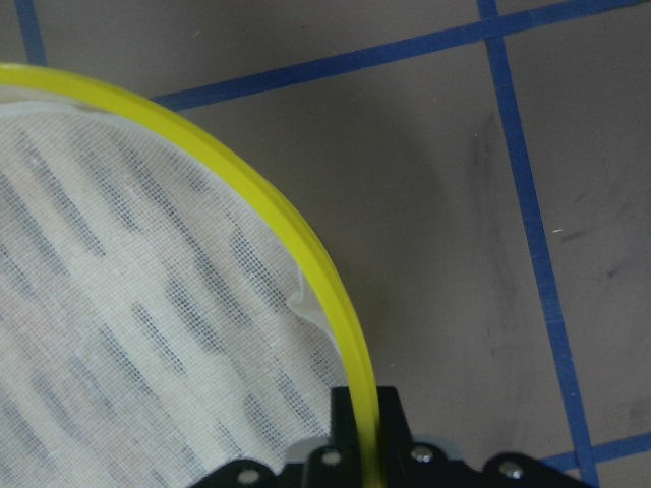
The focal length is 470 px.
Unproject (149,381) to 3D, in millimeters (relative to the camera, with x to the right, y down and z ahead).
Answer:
(-65, 50, 167)

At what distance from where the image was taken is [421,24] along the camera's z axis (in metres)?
0.25

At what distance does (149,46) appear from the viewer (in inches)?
9.81

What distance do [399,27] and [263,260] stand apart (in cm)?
16.2

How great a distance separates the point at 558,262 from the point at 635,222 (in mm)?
47

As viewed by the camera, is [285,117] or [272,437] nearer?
[272,437]

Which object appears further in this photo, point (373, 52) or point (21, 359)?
point (373, 52)

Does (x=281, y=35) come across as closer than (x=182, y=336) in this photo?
No

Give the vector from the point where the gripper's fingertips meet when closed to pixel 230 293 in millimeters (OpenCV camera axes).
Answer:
(-46, -42, 3)

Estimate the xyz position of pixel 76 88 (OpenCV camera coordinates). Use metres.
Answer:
(-0.069, -0.041, 0.126)

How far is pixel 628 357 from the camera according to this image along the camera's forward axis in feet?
0.83

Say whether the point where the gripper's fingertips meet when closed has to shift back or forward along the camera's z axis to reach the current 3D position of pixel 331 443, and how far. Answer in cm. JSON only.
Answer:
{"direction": "back", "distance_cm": 3.7}

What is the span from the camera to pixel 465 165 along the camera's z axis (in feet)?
0.83

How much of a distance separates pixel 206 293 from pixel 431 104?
0.522ft

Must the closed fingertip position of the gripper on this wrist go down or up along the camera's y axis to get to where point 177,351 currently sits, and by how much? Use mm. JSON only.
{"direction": "up", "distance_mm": 21}

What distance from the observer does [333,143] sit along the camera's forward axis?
0.824ft

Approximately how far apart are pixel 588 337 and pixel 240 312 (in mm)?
195

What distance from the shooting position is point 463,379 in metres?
0.25

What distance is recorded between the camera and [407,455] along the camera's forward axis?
113mm

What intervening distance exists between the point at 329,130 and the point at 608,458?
0.23 metres

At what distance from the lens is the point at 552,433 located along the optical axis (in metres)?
0.26

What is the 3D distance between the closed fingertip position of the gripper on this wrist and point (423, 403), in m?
0.11

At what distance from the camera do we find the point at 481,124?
0.824ft

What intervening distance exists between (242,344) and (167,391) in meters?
0.03

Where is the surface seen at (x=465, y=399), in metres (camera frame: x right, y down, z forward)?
(0.072, 0.086, 0.254)
